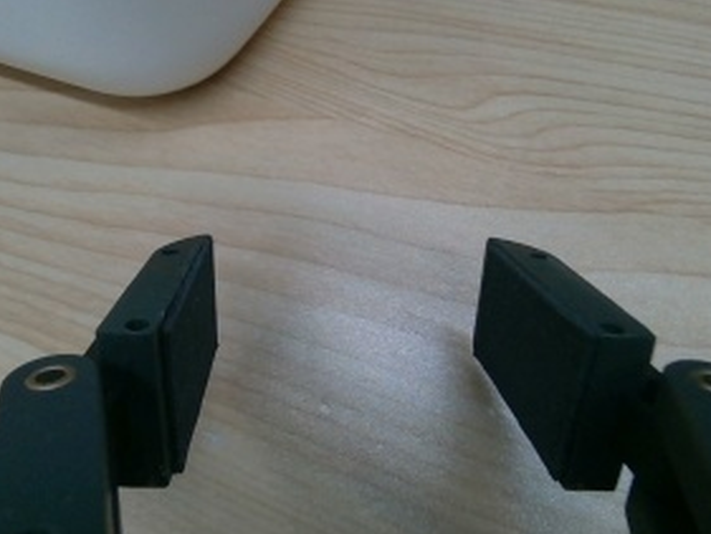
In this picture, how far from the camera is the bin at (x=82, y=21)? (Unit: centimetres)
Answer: ~12.3 cm
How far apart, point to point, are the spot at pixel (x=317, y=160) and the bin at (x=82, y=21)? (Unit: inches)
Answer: ~2.6 in
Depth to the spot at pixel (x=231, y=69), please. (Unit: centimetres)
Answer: ~15.6 cm
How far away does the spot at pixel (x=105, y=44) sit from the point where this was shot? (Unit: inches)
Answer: ~5.0 in
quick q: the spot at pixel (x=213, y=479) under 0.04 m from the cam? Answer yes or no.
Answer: no
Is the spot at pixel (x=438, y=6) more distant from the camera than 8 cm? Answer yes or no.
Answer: yes
